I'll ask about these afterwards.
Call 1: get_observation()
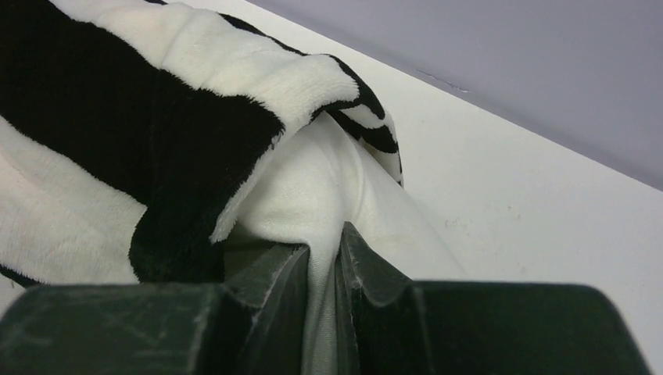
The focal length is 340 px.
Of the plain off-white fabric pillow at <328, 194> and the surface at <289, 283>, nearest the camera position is the surface at <289, 283>.
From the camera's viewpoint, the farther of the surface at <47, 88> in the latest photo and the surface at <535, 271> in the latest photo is the surface at <535, 271> in the latest photo.
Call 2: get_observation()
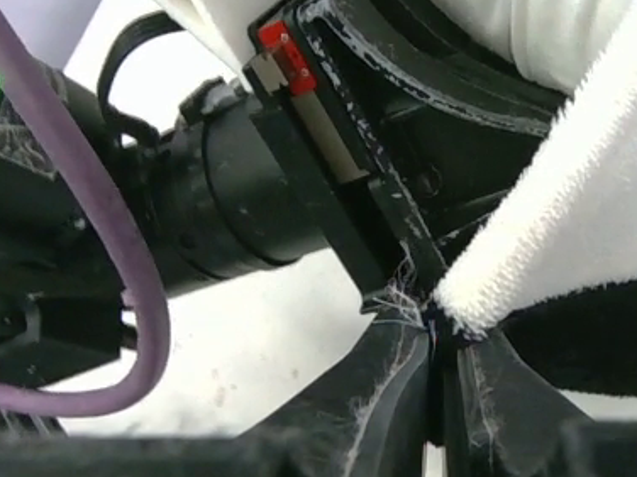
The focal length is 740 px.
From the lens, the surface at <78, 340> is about 26.3 cm away.
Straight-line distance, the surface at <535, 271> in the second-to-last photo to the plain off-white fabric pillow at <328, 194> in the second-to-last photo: 39.4 cm.
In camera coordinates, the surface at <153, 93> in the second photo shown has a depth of 64.3 cm.
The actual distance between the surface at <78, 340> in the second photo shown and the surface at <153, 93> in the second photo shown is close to 41.4 cm.
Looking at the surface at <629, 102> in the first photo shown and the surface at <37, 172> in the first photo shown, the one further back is the surface at <629, 102> in the first photo shown.
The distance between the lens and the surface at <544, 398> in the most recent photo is 8.7 cm.
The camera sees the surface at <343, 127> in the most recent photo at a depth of 19.4 cm.
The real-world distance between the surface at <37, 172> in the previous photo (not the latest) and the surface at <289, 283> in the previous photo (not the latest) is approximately 14.4 cm.
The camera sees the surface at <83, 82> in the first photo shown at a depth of 15.1 cm.
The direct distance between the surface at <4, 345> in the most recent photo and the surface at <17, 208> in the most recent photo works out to 7.1 cm.
